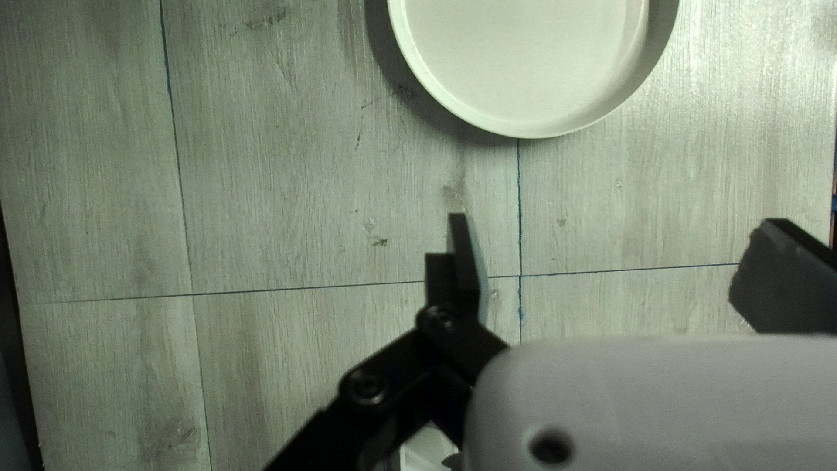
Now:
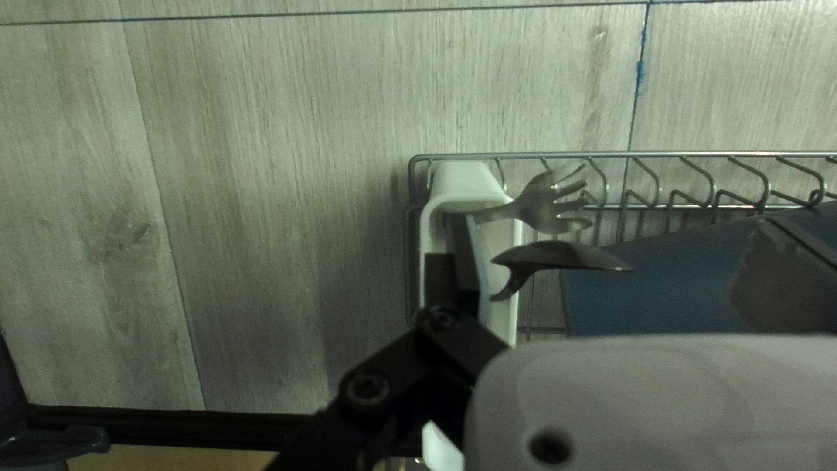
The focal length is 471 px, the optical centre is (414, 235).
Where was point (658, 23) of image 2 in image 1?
[526, 286]
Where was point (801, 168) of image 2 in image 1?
hidden
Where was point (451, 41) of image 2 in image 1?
[407, 300]
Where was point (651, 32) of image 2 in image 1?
[524, 291]
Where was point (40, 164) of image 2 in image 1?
[116, 390]
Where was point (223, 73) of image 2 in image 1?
[259, 324]
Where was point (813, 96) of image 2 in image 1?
[620, 322]
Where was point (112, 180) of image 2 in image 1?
[170, 398]
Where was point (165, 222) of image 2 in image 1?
[206, 426]
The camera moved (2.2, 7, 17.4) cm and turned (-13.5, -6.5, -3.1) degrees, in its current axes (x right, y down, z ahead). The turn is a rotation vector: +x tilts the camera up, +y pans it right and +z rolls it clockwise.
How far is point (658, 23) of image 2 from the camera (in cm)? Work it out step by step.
In image 1: (526, 286)
Lens distortion: small
Without the rotation = (526, 286) rotated by (13.5, 6.5, 3.1) degrees = (585, 182)
Shift in y = 182 - 23 = 159 px
Pixels from centre = 182 - 235 = -53 px
Depth = (focal length * move down - pixels from centre * move ahead) / shift = (471 * 7 - (-53) * 17.4) / 159 = (3297 - (-922.2)) / 159 = 4219.2 / 159 = 26.5 cm
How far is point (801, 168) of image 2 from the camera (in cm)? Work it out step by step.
In image 1: hidden, so can't triangulate
Depth: about 28.0 cm
